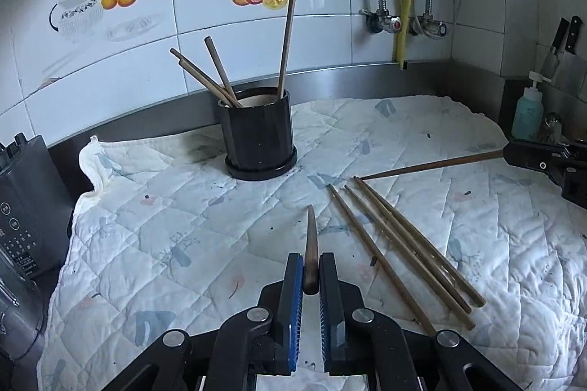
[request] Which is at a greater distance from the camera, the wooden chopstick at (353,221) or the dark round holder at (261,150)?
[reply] The dark round holder is farther.
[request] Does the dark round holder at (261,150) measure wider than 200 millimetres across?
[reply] no
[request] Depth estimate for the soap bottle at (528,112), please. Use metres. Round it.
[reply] It's 0.44 metres away.
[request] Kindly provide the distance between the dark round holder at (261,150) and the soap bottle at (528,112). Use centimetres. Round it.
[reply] Approximately 55 centimetres.
